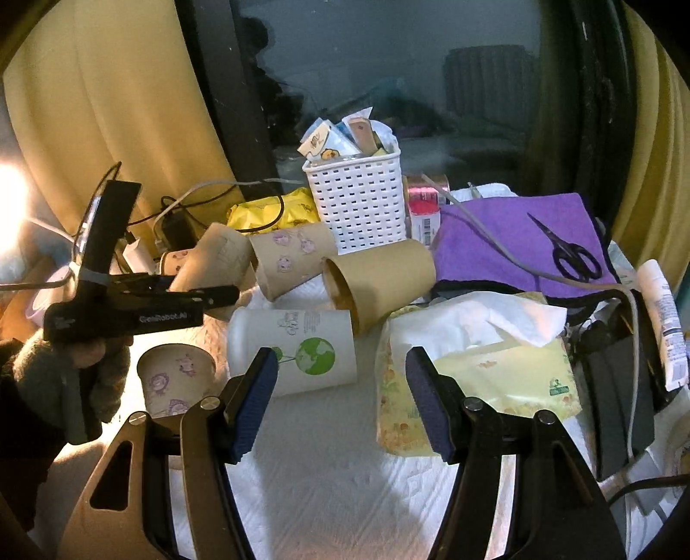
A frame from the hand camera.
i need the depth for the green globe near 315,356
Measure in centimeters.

approx. 16.3cm

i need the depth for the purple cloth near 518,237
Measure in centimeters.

approx. 21.9cm

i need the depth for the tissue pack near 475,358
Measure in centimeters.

approx. 12.2cm

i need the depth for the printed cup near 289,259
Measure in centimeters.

approx. 24.2cm

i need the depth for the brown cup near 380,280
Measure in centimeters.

approx. 18.9cm

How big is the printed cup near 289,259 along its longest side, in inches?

approx. 3.2in

